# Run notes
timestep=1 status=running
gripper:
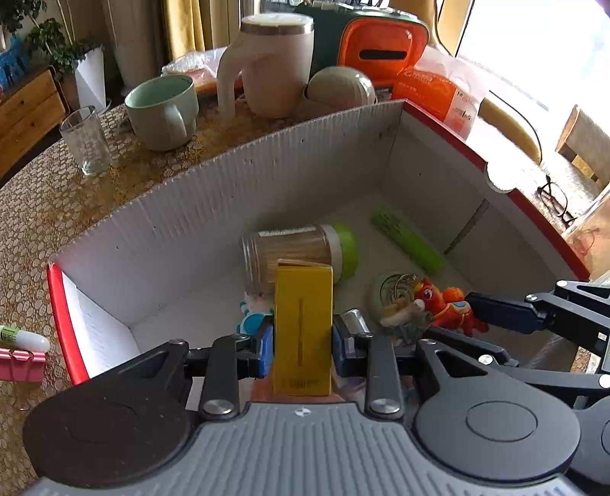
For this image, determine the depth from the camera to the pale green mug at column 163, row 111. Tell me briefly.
245mm.

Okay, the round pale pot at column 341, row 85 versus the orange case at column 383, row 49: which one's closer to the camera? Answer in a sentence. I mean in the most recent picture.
The round pale pot is nearer.

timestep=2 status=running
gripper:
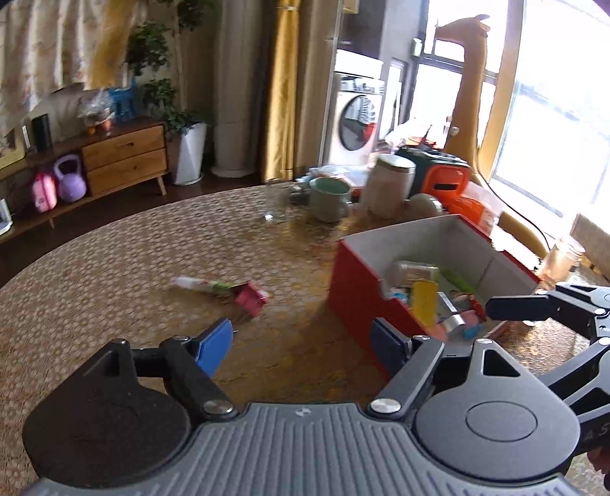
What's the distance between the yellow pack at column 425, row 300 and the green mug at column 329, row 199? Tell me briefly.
Close to 284mm.

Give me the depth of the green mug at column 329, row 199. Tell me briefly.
555mm or so.

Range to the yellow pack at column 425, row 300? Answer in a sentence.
That's 360mm.

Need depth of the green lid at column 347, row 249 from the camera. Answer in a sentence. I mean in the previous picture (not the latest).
It's 196mm away.

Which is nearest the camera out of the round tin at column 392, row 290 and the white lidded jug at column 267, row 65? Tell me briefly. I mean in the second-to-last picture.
The round tin.

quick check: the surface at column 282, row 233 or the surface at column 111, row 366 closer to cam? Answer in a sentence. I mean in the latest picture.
That's the surface at column 111, row 366.

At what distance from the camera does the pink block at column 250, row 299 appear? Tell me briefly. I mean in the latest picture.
Approximately 364mm.

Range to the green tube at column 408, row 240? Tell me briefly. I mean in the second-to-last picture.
Around 238mm.

